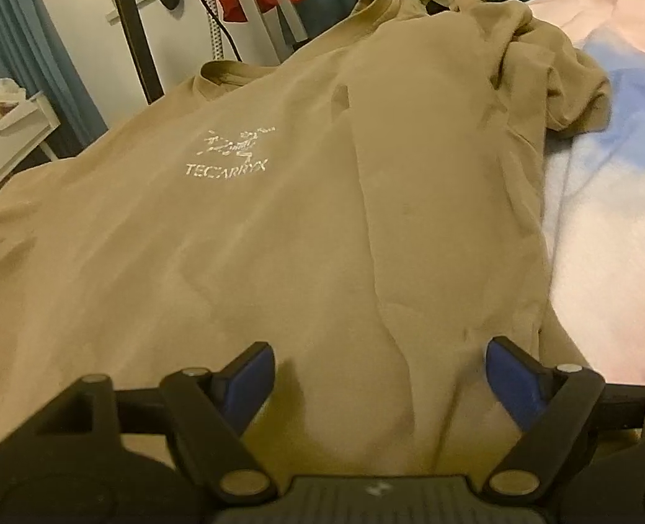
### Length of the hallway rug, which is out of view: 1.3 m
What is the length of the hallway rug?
1.3 m

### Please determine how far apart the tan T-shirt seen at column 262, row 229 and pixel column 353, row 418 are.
The distance is about 112 millimeters.

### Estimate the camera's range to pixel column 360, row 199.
Roughly 214 millimeters.

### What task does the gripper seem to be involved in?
It seems to be handling or folding a shirt.

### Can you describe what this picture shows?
A tan short-sleeved shirt with a small white logo on its chest lies spread out in front of a black gripper with blue fingertips, with pale blue and pinkish fabric to the right and a blue curtain in the background.

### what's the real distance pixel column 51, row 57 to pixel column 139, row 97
I get 420 millimeters.

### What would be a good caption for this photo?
A two-fingered gripper with blue pads reaches toward a tan T-shirt laid out in a room.

